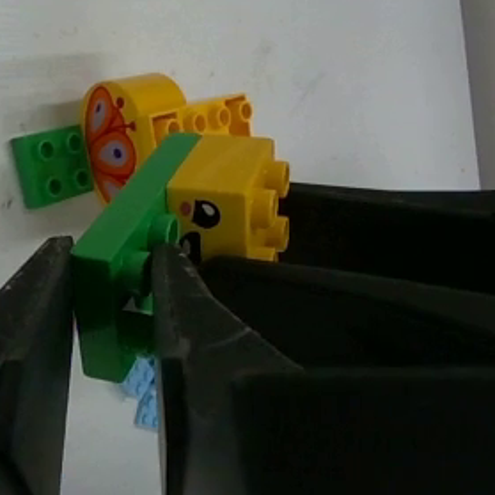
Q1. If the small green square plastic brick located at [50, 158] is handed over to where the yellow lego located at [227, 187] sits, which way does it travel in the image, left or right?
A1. right

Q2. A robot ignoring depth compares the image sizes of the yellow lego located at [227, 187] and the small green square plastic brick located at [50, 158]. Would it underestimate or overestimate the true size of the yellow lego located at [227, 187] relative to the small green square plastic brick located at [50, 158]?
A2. overestimate

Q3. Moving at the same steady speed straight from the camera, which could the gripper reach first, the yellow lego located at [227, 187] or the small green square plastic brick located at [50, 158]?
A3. the yellow lego

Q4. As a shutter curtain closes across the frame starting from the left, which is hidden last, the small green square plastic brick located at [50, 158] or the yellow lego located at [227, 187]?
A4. the yellow lego

